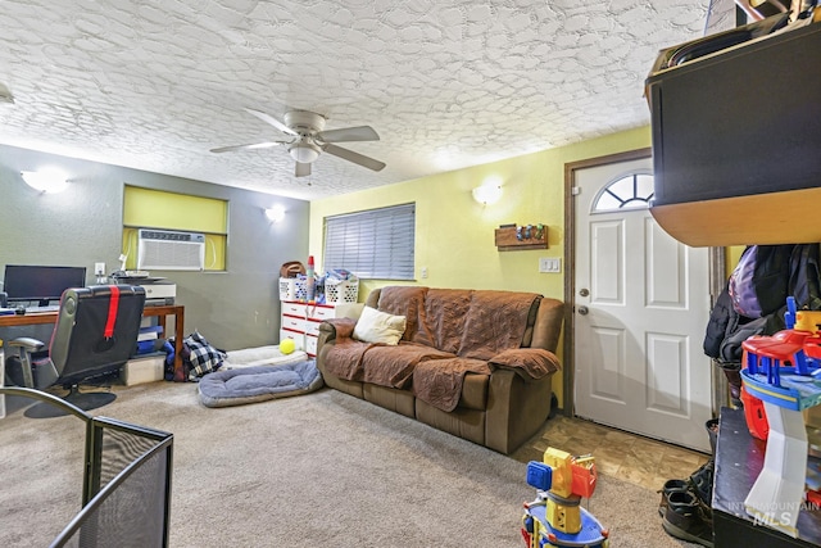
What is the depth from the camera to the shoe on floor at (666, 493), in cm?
165.0
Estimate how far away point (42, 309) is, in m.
3.04
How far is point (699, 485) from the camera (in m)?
1.61
